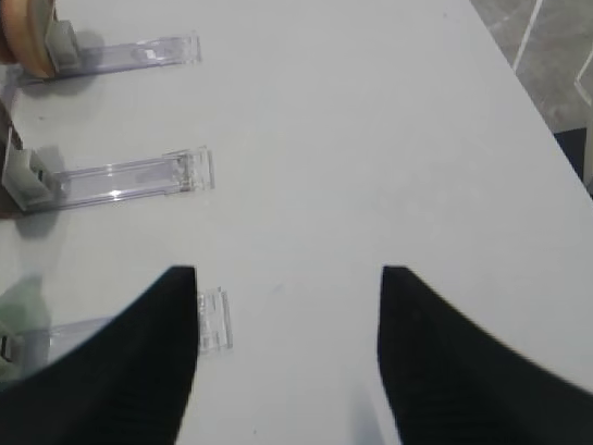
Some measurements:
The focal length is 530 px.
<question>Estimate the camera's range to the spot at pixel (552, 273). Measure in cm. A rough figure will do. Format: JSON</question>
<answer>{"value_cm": 36}</answer>
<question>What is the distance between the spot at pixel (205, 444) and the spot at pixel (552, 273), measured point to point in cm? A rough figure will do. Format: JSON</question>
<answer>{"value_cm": 24}</answer>
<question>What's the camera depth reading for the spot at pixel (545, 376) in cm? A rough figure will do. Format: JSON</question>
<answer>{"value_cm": 8}</answer>
